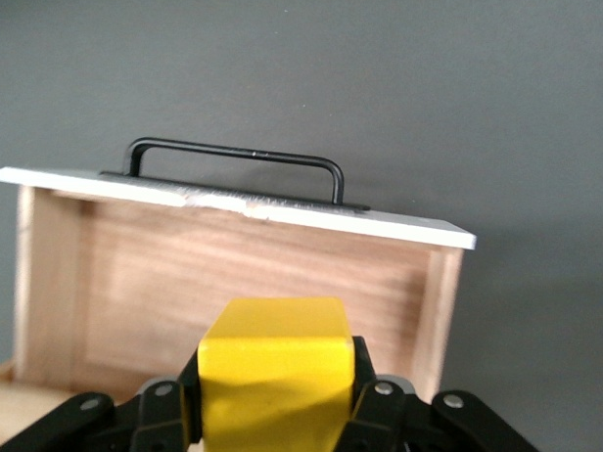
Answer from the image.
the small yellow block @ 275,379 range from camera ... 4.7 inches
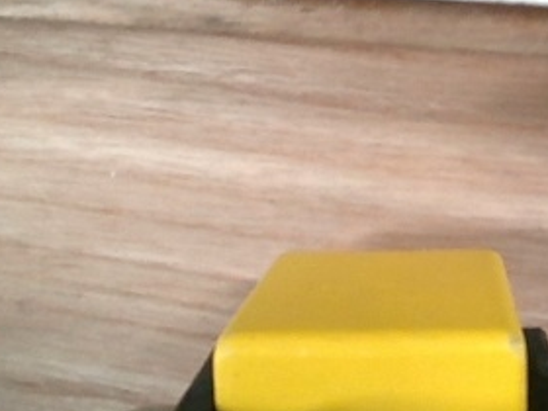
the yellow block @ 370,402 range from camera ... 4.9 inches
